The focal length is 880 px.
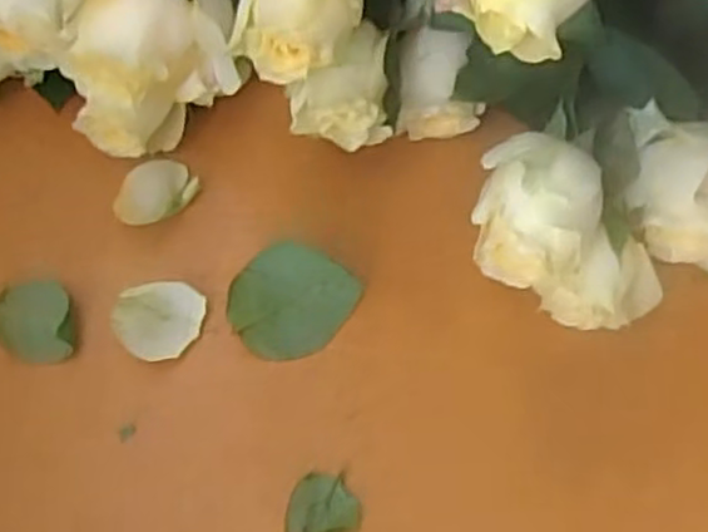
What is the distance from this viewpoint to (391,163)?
1.259ft

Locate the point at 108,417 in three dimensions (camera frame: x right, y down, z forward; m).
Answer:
(-0.095, 0.058, 0.339)

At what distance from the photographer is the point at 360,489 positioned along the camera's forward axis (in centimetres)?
33.0

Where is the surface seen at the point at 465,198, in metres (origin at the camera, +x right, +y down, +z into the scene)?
(0.048, -0.029, 0.381)

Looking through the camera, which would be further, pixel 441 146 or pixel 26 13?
pixel 441 146

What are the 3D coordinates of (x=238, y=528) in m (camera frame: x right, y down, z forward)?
(-0.042, 0.097, 0.323)

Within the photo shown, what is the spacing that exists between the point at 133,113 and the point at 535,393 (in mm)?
192

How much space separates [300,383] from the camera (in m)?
0.35

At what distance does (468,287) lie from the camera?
1.190 ft

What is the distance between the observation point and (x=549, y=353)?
13.78 inches

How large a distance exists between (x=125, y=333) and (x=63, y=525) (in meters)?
0.07

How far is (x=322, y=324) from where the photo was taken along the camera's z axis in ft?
1.16

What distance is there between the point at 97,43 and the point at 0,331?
118 millimetres

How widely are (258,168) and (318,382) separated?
0.10m

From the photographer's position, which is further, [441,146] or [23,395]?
[441,146]

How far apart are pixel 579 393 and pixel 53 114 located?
255 mm

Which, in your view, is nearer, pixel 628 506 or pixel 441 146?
pixel 628 506

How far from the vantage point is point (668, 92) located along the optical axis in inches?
13.41

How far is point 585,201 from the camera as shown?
0.31 meters

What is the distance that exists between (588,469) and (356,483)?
87 mm

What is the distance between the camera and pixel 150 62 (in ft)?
1.06
